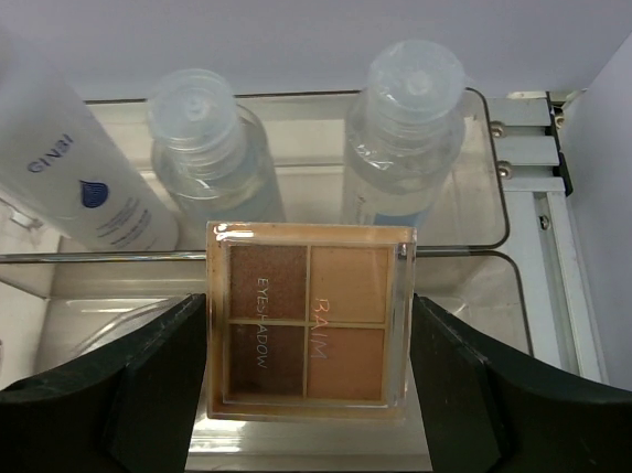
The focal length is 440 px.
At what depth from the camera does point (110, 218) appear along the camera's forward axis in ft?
0.579

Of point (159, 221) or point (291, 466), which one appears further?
point (159, 221)

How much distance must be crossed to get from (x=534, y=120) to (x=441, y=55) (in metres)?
0.187

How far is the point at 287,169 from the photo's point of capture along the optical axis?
10.06 inches

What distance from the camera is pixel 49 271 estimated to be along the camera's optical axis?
0.185m

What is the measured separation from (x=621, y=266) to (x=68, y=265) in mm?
280

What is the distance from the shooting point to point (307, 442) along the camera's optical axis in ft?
0.650

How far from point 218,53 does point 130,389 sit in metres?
0.229

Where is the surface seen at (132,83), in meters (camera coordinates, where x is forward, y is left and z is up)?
(0.285, 0.121, 0.101)

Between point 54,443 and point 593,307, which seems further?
point 593,307

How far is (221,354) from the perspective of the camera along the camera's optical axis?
0.455ft

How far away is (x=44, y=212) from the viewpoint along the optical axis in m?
0.160

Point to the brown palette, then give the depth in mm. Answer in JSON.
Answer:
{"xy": [346, 362], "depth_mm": 141}

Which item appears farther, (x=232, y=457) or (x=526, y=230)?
(x=526, y=230)

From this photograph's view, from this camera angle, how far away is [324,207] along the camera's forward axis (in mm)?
246

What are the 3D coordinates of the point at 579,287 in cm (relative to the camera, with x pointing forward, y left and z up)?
(24.5, -14.8, -2.9)

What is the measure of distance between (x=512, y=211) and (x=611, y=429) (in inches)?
9.15

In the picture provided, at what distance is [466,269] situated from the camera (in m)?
0.186
